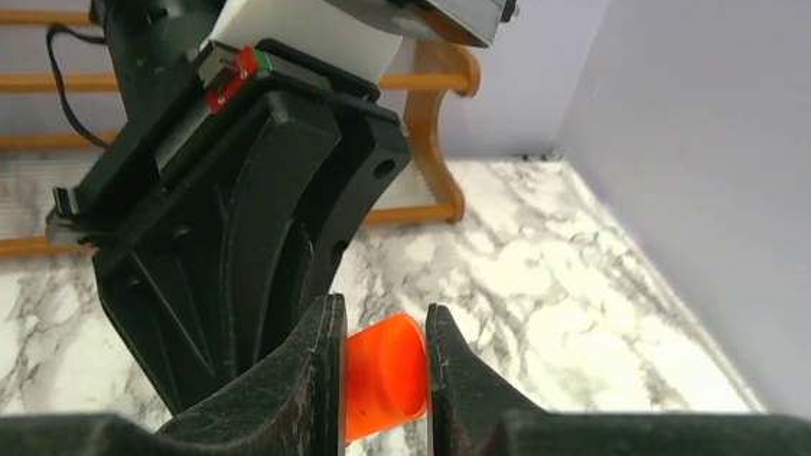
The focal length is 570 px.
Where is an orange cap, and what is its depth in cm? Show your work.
Location: (388, 361)
Edge pixels: (386, 319), (386, 429)
Apparent size = 429 - 319 = 110 px
Real size ≈ 2.5 cm
Depth = focal length × real size / apparent size = 570 × 2.5 / 110 = 13.0 cm
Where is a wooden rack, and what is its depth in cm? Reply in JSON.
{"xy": [446, 69], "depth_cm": 56.7}
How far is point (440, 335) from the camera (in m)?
0.115
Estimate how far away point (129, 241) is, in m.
0.165
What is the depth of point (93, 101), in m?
0.604
